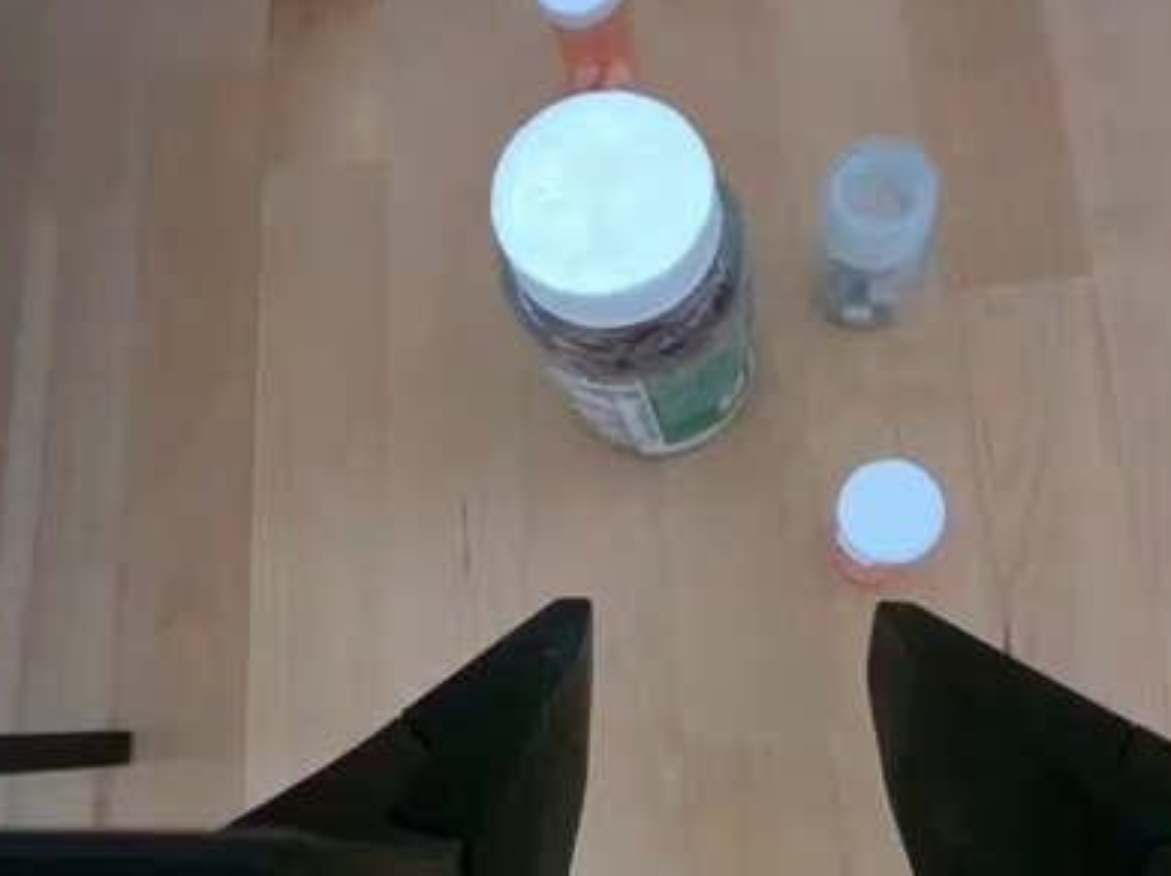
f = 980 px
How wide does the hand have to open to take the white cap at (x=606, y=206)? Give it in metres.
0.049 metres.
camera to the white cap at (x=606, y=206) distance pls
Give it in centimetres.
21.0 centimetres.
